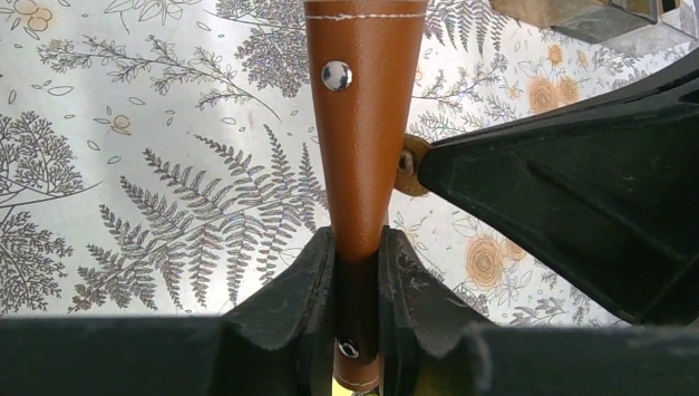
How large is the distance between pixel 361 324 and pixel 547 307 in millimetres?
342

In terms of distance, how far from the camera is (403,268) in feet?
0.347

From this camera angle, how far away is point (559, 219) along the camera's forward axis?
0.146 meters

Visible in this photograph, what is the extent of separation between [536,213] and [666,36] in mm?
469

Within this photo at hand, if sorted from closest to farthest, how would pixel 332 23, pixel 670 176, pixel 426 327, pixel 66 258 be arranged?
pixel 426 327, pixel 332 23, pixel 670 176, pixel 66 258

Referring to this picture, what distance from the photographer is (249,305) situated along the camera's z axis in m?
0.086

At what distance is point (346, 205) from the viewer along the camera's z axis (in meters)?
0.114

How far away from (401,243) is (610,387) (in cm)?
9.4

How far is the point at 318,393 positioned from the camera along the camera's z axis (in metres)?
0.077

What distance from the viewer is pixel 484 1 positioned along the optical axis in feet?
1.366

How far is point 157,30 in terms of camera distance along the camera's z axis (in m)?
0.276

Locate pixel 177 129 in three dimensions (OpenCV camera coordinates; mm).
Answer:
(-98, -39, 276)

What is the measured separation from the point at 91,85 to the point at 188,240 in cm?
9.7

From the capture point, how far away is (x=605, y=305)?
14.0 centimetres

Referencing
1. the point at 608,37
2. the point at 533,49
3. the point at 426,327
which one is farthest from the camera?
the point at 608,37

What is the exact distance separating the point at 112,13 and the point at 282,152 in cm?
12.2

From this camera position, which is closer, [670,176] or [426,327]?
[426,327]

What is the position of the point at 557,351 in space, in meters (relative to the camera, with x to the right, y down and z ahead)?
(0.014, 0.010, 0.032)

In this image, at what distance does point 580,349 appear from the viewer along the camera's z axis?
0.104 ft

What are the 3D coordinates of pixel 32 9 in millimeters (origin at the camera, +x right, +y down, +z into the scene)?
(-162, -97, 246)

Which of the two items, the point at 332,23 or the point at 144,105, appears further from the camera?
the point at 144,105

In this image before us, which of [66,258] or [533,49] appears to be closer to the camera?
[66,258]

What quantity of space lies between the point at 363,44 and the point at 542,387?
0.274ft
